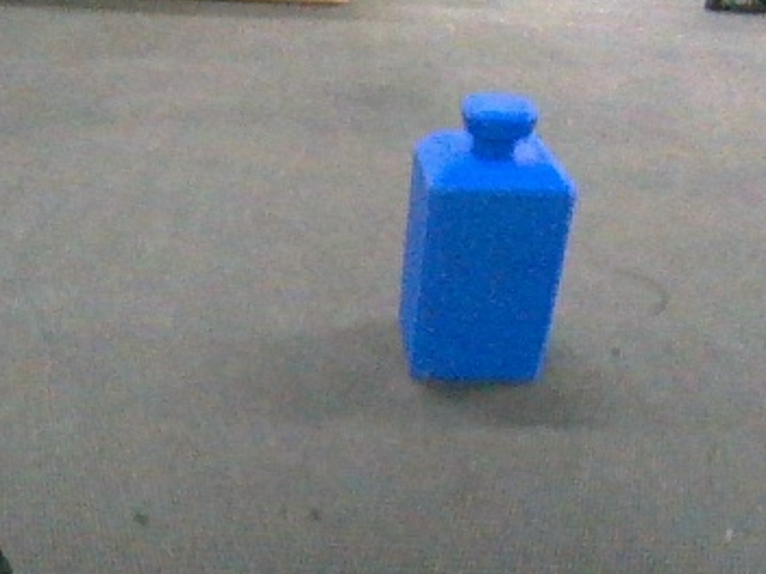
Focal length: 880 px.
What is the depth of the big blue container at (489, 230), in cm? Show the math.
Real size ≈ 9.3 cm
Edge pixels: (474, 382), (503, 94)
Size in the image = sqrt((503 - 474)^2 + (382 - 94)^2) = 289 px
Depth = focal length * real size / size in the image = 880 * 9.3 / 289 = 28.3 cm
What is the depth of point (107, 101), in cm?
61.9
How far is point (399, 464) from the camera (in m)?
0.262
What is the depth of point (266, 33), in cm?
85.9
